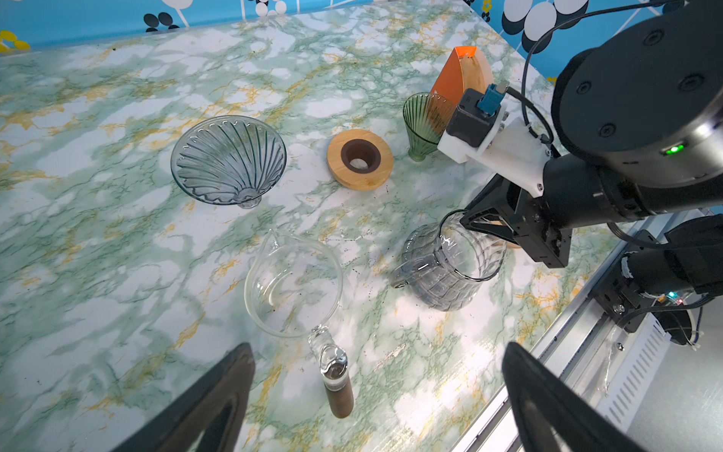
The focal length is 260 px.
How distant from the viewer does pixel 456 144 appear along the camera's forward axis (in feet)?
0.684

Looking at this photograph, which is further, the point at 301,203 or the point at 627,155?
the point at 301,203

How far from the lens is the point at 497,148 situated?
0.197 metres

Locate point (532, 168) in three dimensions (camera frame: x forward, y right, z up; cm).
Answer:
(19.2, 13.6, 4.3)

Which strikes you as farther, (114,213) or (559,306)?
(559,306)

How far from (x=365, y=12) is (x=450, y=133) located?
0.543 metres

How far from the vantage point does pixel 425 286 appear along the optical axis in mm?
301

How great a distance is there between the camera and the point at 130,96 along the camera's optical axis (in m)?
0.385

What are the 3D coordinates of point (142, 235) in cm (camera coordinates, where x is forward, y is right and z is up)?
(31.7, -25.5, -0.9)

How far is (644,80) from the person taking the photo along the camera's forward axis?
100 millimetres

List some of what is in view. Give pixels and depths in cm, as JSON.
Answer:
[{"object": "desk", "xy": [114, 96], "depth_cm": 38.0}]

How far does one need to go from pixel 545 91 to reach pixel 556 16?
179mm

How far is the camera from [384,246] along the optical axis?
1.173 ft

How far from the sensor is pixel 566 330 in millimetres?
350

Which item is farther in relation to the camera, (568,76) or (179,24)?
(179,24)

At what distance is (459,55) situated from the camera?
1.247ft

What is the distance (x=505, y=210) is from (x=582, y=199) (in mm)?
53

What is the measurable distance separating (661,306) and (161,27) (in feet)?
3.124
